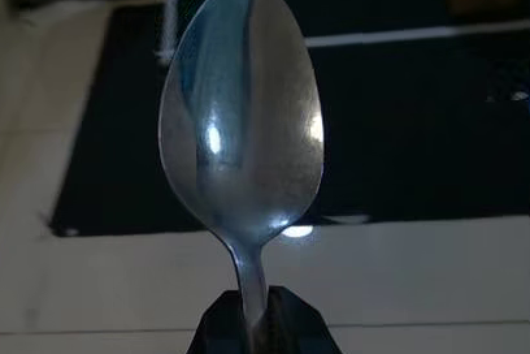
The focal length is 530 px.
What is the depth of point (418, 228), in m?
0.933
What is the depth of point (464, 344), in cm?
80.5
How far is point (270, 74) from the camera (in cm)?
12.3
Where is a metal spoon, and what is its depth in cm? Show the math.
Location: (242, 129)
Opposite edges: (184, 202), (317, 188)
Apparent size = sqrt((317 - 184)^2 + (202 - 188)^2) = 134 px
Actual size ≈ 3.1 cm
Depth = focal length * actual size / apparent size = 530 * 3.1 / 134 = 12.3 cm
